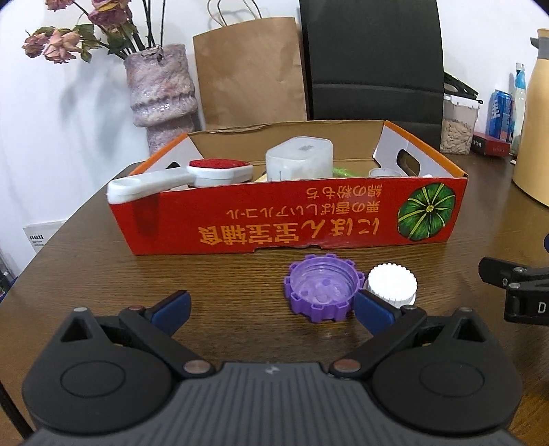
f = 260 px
Report the point-to-point distance between the red-and-white brush at (178,177) and the white ribbed cap at (391,283). Answer in centimeters. Round it. Tell me briefly.
=> Looks like 20 centimetres.
what is distance of the red-and-white brush at (178,177) to the camera
Answer in centimeters. Round it. Tell me briefly.
=> 22 centimetres or so.
How far does the purple ridged cap at (321,290) lie from the point of view of this shot, in centimeters? Round it. Tell me briefly.
=> 16 centimetres from the camera.
what depth is the wooden table at (240,274) at
Answer in centimeters. Round it. Tell me briefly.
=> About 21 centimetres.
What's the distance from my viewpoint to the black bag at (374,62), in centimeters? Round it. Answer in a sentence.
=> That's 34 centimetres.
Give me the depth of the spot at pixel (419,227). Answer in centimeters. Round it. Tell me briefly.
=> Around 20 centimetres.
Compare the depth of the red cardboard box at (292,220) and the brown paper bag at (250,72); which is closer to the camera? Answer in a sentence.
=> I'd say the red cardboard box.
Report the depth value at the white ribbed cap at (391,283). Answer in centimeters. Round it. Tell me briefly.
=> 16 centimetres from the camera.
